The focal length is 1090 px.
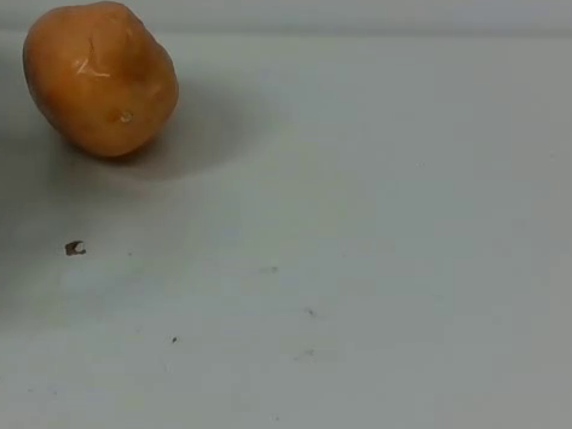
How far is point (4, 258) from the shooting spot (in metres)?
0.425

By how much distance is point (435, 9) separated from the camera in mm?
571

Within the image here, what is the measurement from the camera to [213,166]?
1.559 feet

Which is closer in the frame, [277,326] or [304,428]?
[304,428]

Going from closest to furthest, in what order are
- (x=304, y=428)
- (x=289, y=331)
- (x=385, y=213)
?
(x=304, y=428) < (x=289, y=331) < (x=385, y=213)

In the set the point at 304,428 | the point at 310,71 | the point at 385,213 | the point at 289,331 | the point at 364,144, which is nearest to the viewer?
the point at 304,428

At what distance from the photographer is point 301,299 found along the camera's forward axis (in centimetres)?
39.5

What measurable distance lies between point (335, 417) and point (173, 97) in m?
0.183

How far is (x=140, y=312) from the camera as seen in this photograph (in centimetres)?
39.3

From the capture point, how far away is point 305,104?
0.519 meters

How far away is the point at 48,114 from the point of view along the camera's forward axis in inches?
18.31

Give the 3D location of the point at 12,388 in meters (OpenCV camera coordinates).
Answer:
(-0.091, 0.058, 0.362)

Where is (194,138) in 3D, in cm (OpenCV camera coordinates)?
(-4.2, -3.4, 49.7)

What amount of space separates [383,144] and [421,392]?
159mm

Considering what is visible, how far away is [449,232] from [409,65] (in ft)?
0.479

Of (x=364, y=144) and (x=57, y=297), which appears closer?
(x=57, y=297)

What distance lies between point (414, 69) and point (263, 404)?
244 millimetres

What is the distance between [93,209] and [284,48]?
0.166m

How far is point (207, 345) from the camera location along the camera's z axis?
0.376 meters

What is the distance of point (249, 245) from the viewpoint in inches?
16.70

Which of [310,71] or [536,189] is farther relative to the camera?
[310,71]

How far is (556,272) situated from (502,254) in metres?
0.021

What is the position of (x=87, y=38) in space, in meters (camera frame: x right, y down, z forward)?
(-0.081, -0.072, 0.451)
